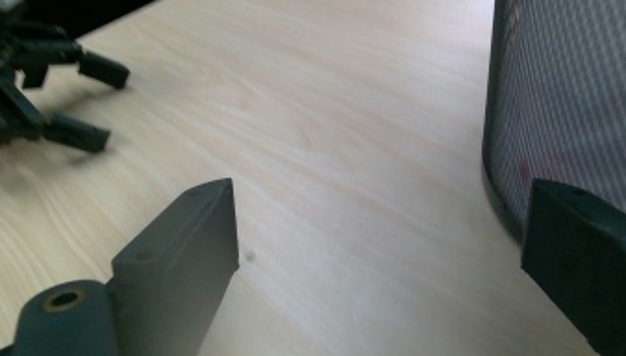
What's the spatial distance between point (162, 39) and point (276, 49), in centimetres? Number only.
14.8
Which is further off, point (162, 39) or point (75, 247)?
point (162, 39)
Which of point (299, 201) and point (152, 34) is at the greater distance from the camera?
point (152, 34)
